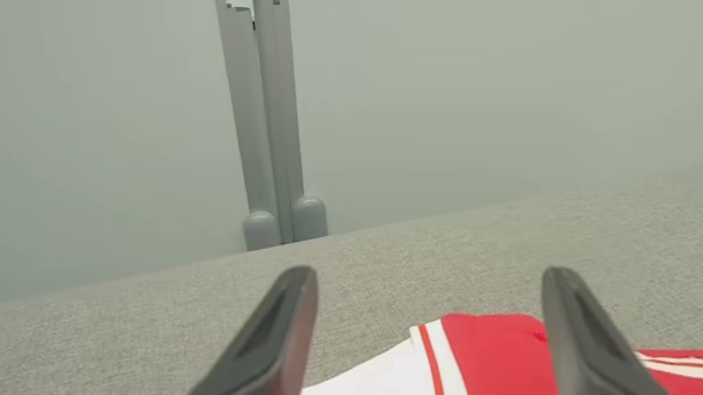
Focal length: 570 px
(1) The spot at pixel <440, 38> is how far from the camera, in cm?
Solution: 67.1
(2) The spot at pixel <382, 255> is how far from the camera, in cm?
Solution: 36.8
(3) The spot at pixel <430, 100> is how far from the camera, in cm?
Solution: 70.1
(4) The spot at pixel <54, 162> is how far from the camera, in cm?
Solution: 58.5
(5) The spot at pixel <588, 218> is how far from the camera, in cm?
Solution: 40.3
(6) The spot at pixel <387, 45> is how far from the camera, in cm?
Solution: 65.5
